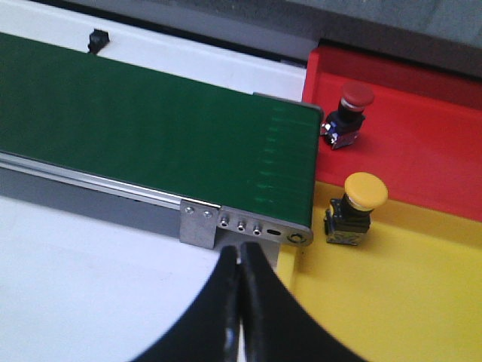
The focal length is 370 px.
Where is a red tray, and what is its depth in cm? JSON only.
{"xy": [422, 143], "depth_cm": 48.6}
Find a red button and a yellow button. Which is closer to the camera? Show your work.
Red button: pixel (350, 109), depth ≈ 41.4 cm
Yellow button: pixel (360, 204), depth ≈ 31.8 cm
Compare the depths: 31.8 < 41.4
Closer to the camera: yellow button
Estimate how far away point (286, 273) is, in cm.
31.8
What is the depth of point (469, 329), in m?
0.33
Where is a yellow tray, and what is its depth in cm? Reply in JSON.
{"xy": [392, 302], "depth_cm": 34.2}
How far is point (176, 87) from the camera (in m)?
0.39
